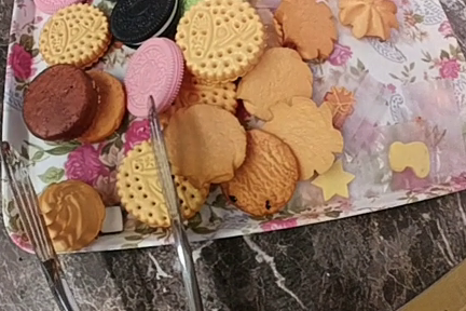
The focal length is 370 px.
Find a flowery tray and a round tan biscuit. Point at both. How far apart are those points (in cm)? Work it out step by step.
Flowery tray: pixel (411, 83), depth: about 20.2 cm
Round tan biscuit: pixel (260, 188), depth: about 18.0 cm
Offset in the image plane: about 12.4 cm
Depth offset = 20.2 - 18.0 = 2.2 cm
Total distance = sqrt(offset in the image plane^2 + depth offset^2) = sqrt(12.4^2 + 2.2^2) = 12.6 cm
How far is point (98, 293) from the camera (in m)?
0.187
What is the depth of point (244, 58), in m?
0.176
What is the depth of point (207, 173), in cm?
17.0
